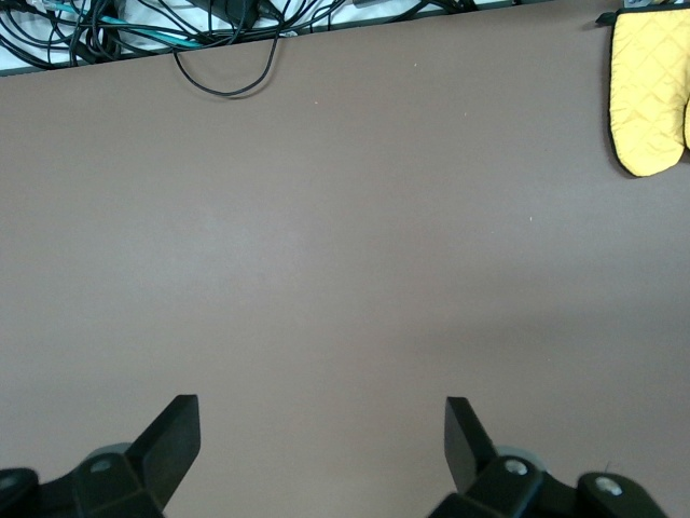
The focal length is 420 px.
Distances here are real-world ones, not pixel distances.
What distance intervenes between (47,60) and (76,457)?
0.615 metres

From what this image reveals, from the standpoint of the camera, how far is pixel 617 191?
59.9cm

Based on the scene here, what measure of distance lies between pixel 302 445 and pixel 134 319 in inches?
12.53

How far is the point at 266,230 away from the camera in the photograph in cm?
62.4

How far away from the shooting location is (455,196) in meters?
0.610

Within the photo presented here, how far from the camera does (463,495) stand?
0.295 feet

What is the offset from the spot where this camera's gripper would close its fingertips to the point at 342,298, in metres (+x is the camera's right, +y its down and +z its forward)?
(0.001, -0.011, 0.454)

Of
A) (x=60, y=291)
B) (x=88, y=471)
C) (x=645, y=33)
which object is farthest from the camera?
(x=60, y=291)

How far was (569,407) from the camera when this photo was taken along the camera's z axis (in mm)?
605

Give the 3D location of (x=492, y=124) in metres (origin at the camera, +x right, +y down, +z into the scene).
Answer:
(0.210, -0.203, 0.607)

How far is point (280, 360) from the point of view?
2.047 feet

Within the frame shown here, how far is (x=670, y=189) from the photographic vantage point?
1.954 ft

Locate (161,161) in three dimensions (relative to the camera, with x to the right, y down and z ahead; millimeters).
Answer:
(-284, -155, 631)

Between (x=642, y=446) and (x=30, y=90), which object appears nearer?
(x=642, y=446)

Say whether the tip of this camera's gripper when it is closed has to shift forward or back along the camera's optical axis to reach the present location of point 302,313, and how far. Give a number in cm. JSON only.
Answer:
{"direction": "forward", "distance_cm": 45.7}

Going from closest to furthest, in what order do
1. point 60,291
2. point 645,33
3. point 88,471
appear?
point 88,471
point 645,33
point 60,291

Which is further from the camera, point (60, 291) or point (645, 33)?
point (60, 291)

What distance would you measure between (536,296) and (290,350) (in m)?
0.369

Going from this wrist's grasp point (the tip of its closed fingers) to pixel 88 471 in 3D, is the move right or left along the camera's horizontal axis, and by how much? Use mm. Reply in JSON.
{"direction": "left", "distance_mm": 55}

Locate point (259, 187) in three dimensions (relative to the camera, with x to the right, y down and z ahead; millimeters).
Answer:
(-133, -114, 624)

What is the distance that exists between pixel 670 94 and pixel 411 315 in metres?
0.477

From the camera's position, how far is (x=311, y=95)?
61.9cm

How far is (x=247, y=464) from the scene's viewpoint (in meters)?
0.628

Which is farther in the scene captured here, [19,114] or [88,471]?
[19,114]

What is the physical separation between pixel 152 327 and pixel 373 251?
0.355m

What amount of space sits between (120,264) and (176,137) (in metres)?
0.212

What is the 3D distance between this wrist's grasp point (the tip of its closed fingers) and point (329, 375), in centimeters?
46.8
